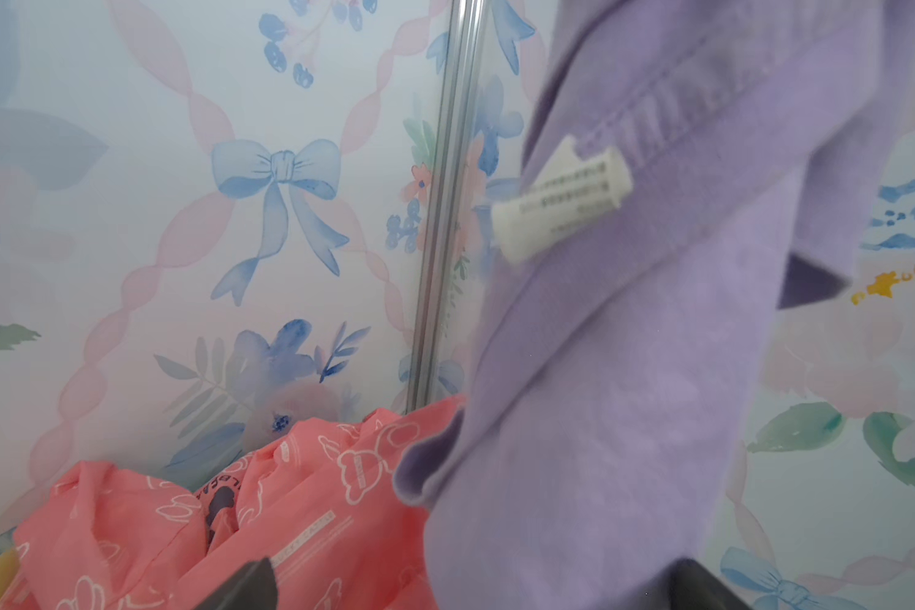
Query: How far in front of the tool tip does the coral-pink printed cloth at (x=179, y=542) sit along the gripper's pointing direction, ignoring sideways offset?
1) 0.253m 2) 0.148m
Result: 2
Query: Lateral shift needed to align the end effector with the coral-pink printed cloth at (x=179, y=542)?
1) 0.209m right 2) 0.209m left
Result: 2
